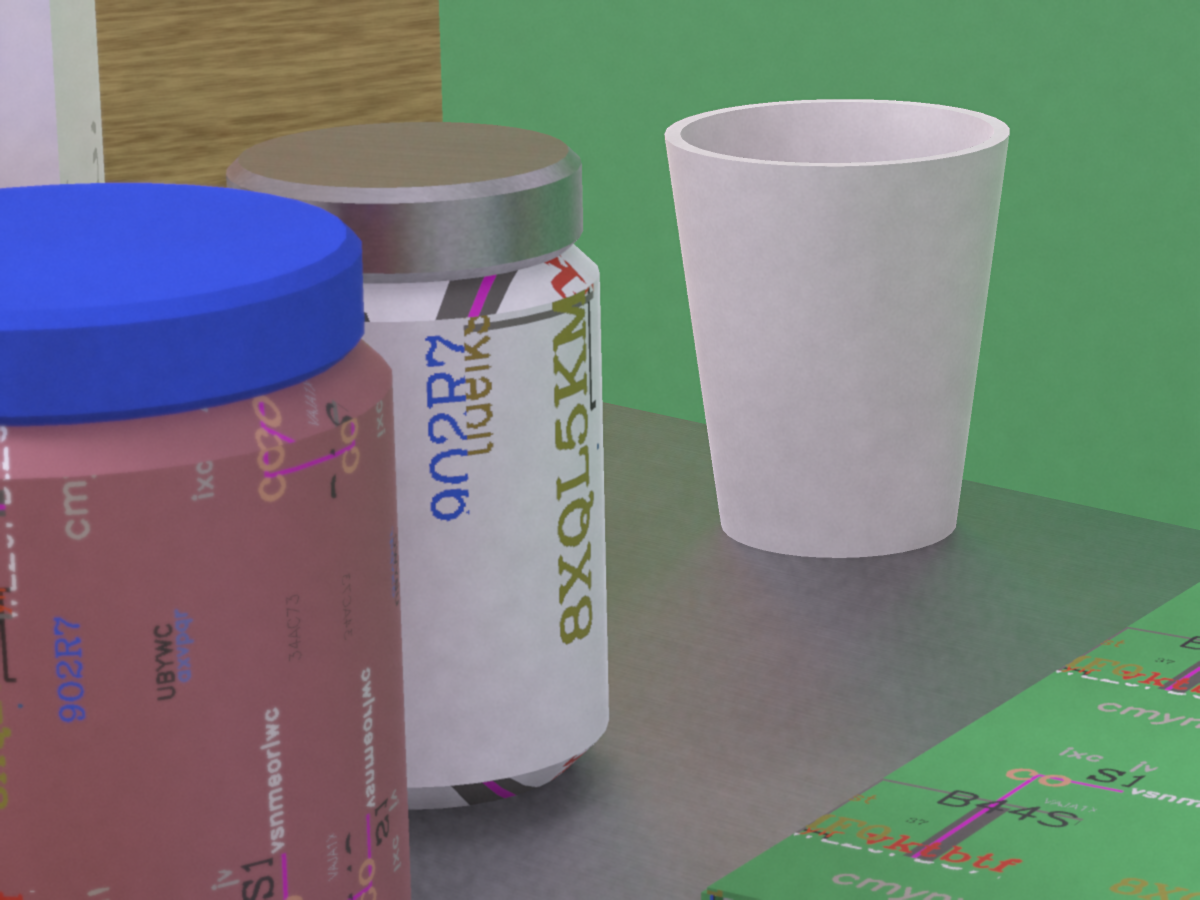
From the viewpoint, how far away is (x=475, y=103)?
136.7cm

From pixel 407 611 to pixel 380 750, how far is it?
9.1 cm

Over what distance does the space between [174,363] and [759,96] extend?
0.802m

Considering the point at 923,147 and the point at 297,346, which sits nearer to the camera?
the point at 297,346

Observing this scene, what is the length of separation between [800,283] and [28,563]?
0.274 m

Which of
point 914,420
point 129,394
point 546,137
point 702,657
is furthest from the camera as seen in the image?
point 914,420

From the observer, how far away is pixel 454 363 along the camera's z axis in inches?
23.91

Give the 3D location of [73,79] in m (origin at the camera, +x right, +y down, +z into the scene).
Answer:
(-0.081, -0.057, 0.603)

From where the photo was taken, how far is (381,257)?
1.982 ft

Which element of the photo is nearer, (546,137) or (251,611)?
(251,611)

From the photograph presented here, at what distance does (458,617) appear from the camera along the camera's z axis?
61.8cm

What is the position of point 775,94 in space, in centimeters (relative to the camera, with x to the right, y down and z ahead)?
(5.7, -11.5, 127.5)

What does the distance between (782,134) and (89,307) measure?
31.9 cm

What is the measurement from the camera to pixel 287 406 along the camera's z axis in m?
0.503

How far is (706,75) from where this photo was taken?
4.242ft

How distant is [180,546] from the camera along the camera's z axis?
493 mm

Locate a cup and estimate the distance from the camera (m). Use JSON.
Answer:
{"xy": [837, 312], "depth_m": 0.738}

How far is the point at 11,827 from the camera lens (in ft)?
1.637
